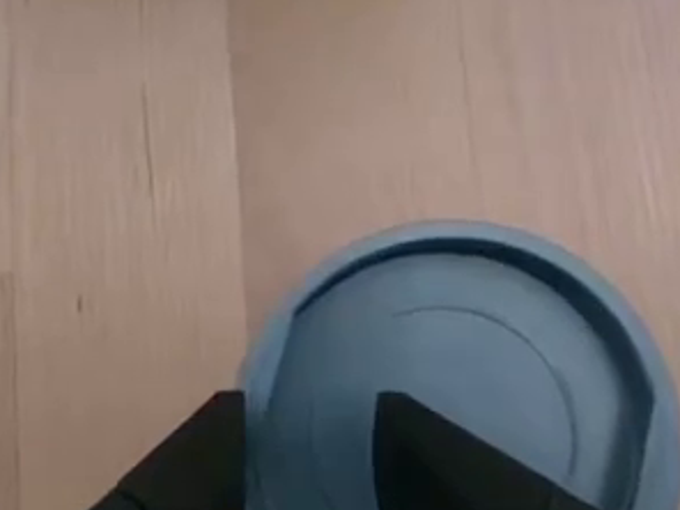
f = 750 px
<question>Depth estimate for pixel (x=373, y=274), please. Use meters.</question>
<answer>0.121</answer>
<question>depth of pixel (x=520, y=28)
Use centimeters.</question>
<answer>16.0</answer>
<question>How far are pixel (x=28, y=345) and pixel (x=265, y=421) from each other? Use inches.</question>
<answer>2.4</answer>
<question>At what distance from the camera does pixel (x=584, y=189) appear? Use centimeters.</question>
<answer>15.3</answer>
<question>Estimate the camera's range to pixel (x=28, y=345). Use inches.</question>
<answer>5.6</answer>
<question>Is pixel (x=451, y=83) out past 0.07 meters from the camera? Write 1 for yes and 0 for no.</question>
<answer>1</answer>
